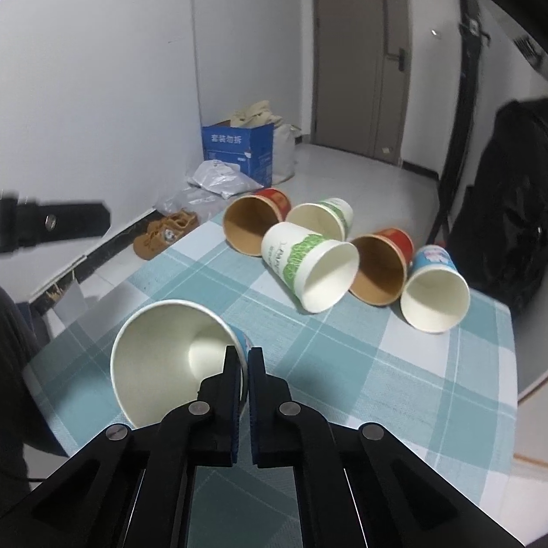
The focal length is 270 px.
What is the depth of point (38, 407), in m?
0.162
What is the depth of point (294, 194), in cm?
137.4
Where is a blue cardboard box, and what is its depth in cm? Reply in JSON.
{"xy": [245, 146], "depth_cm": 110.7}
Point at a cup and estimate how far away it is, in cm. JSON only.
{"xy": [298, 260], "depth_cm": 21.9}
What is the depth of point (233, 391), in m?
0.090
